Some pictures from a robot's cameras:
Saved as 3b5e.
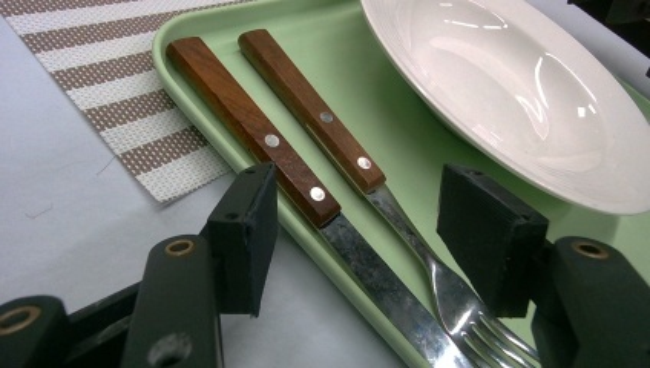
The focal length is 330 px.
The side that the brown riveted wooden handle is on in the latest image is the left.
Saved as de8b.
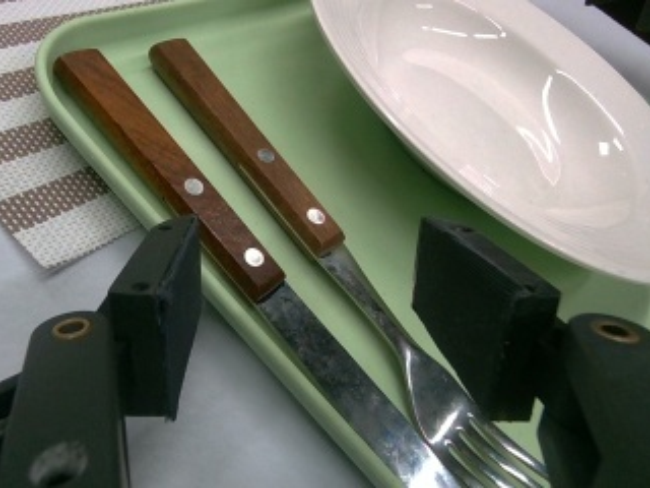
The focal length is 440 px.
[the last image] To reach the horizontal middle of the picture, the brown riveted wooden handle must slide right.
